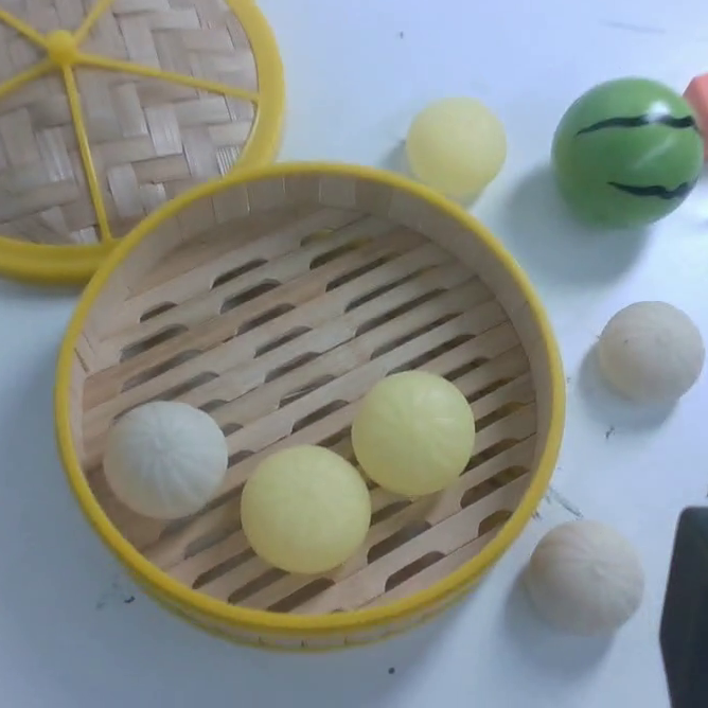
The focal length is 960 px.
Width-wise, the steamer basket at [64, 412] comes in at 0.218 m.
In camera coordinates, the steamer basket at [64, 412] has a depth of 0.399 m.
